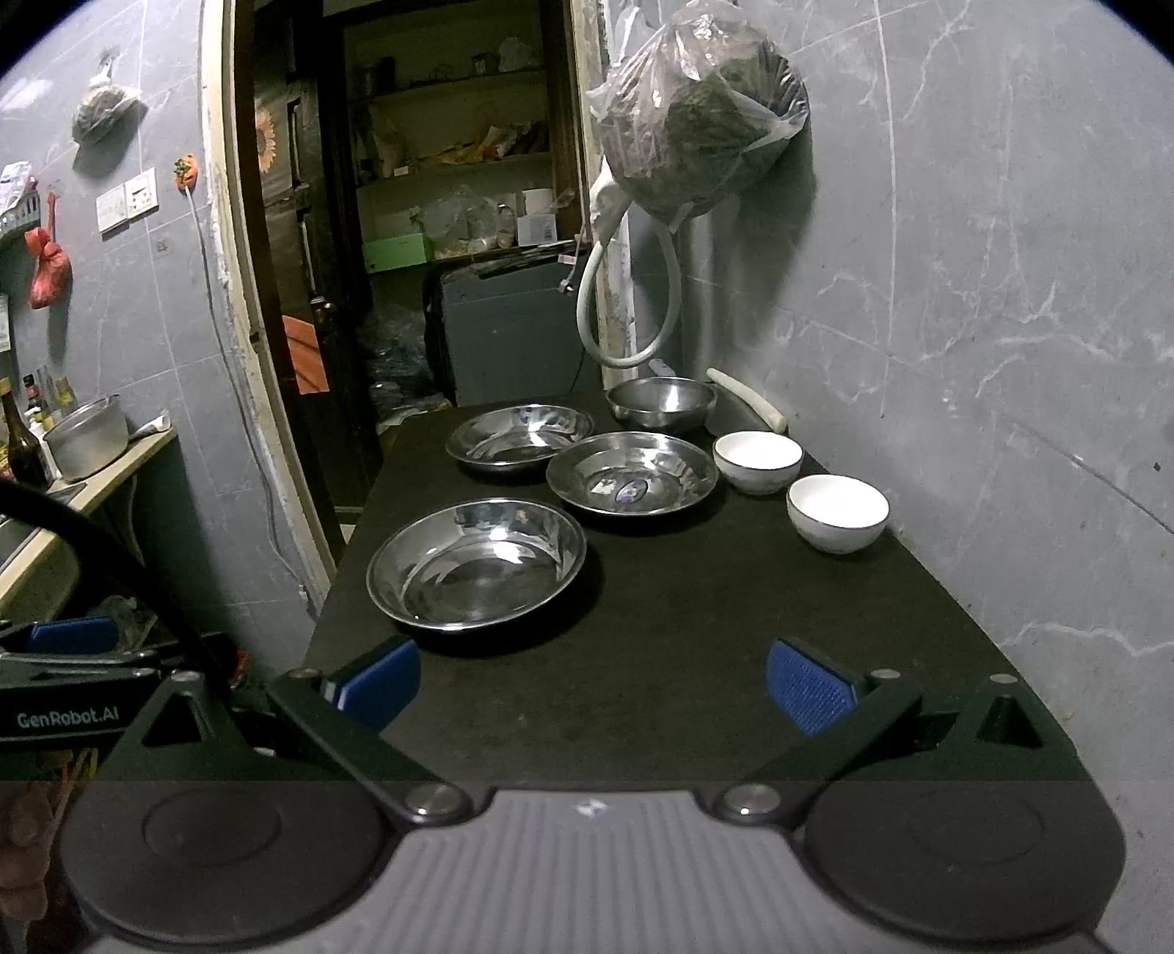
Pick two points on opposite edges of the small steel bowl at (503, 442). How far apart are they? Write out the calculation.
Physical span ≈ 16.4 cm
Edges: (449, 454), (591, 421)
Span in pixels = √((591 − 449)² + (454 − 421)²) = 146 px
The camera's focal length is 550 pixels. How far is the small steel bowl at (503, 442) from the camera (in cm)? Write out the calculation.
Distance = focal length × physical span ÷ span in pixels = 550 × 16.4 ÷ 146 = 61.8 cm
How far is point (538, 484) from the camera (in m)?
0.55
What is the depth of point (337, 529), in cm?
124.6
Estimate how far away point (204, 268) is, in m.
0.78
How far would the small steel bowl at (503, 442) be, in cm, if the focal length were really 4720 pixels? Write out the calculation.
Distance = focal length × physical span ÷ span in pixels = 4720 × 16.4 ÷ 146 = 530.2 cm
